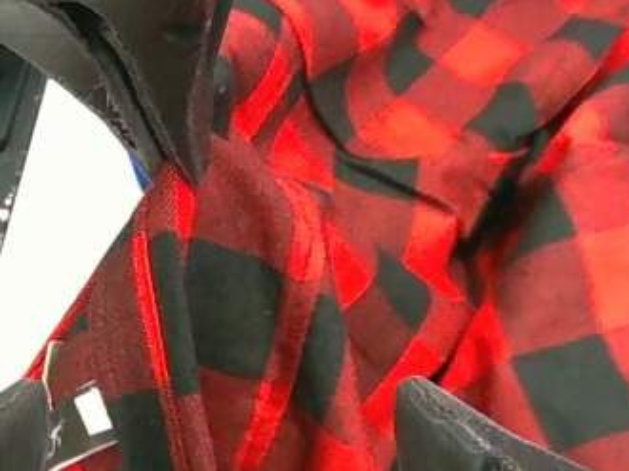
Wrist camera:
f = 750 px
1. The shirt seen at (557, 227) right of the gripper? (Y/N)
Y
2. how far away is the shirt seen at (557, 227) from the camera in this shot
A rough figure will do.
About 30 cm from the camera.
